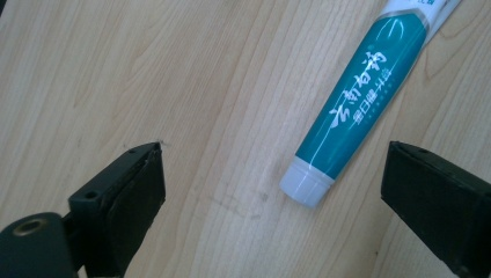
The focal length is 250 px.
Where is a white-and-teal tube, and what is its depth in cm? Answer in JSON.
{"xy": [408, 23], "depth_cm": 14.9}
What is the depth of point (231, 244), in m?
0.192
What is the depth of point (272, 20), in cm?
19.9
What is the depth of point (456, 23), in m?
0.159
